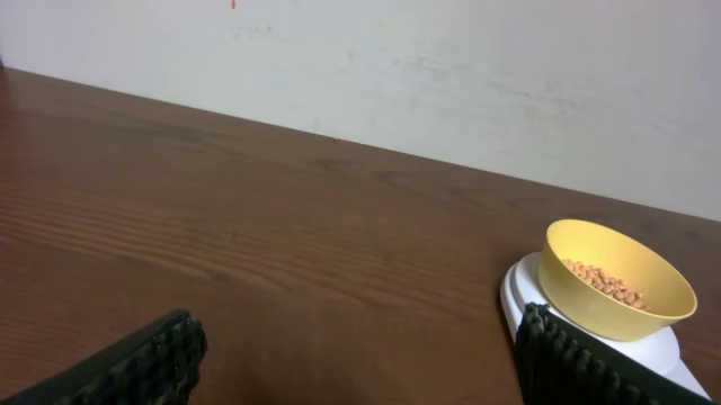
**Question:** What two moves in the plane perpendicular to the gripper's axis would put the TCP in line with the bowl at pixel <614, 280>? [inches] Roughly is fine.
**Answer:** 9 right, then 6 down

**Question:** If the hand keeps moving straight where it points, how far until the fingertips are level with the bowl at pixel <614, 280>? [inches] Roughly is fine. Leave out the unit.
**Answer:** 8

